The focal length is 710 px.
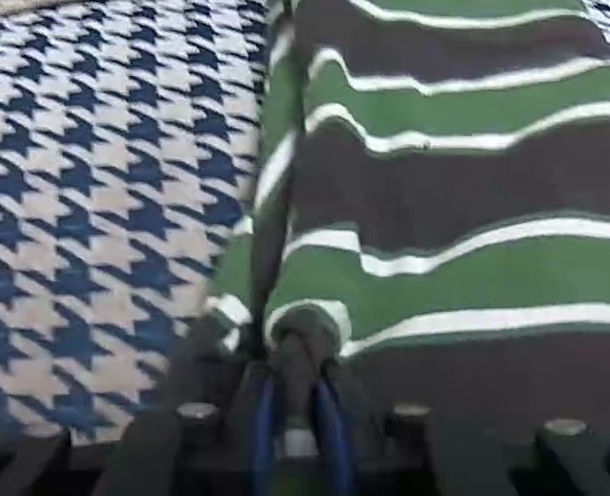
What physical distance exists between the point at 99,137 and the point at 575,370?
0.182 m

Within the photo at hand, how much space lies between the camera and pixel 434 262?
211 mm

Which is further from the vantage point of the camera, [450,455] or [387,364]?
[387,364]

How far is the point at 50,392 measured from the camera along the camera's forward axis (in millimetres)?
186

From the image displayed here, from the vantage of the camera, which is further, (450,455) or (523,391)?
(523,391)

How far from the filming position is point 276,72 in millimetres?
261

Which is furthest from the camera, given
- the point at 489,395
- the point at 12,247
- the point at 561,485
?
the point at 12,247

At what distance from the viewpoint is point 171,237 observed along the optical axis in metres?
0.225

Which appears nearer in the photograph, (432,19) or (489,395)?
(489,395)

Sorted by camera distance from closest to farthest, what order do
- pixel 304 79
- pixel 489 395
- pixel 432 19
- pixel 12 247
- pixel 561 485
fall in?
pixel 561 485, pixel 489 395, pixel 12 247, pixel 304 79, pixel 432 19

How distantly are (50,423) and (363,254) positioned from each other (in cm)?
10.1

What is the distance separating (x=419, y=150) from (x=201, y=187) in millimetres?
75

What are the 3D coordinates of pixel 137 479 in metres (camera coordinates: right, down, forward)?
(-0.020, 0.027, 0.079)

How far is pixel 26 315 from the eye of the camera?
201mm

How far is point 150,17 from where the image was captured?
311 millimetres

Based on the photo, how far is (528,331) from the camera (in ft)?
0.644

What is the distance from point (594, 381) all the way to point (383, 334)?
0.207ft

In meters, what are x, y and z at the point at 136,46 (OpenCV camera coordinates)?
(-0.073, -0.087, 0.293)

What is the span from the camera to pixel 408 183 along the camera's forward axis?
22.9 cm

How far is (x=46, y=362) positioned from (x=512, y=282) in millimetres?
139

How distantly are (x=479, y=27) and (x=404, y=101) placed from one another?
0.231ft

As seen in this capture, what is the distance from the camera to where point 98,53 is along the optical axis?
0.945 ft

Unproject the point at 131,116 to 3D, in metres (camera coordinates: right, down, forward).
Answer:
(-0.066, -0.050, 0.262)
